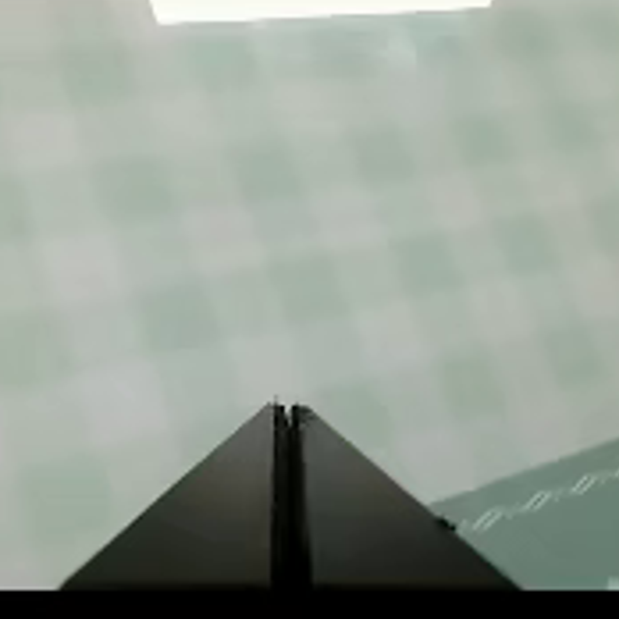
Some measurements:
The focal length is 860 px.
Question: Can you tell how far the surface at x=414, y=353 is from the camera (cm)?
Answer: Depth: 48.7 centimeters.

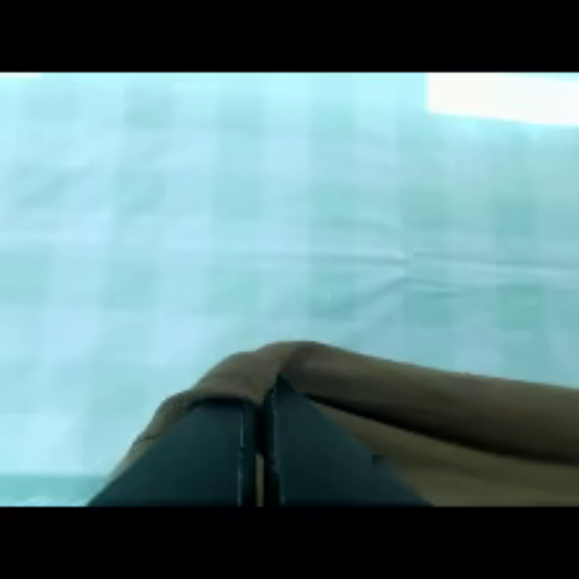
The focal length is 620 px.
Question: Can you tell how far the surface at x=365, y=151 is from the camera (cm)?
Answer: Depth: 51.9 centimeters.

